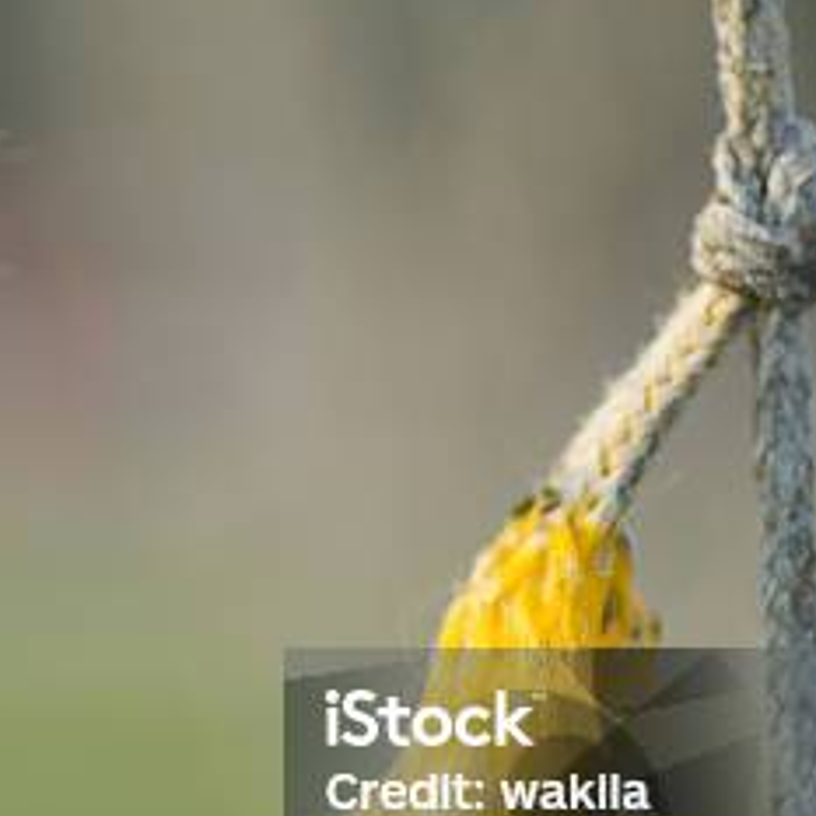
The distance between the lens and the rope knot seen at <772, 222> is 268 mm.
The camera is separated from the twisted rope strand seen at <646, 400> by 265 mm.
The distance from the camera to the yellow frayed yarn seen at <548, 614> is 269 mm.
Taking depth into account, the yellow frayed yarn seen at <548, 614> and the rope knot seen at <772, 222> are 32 mm apart.
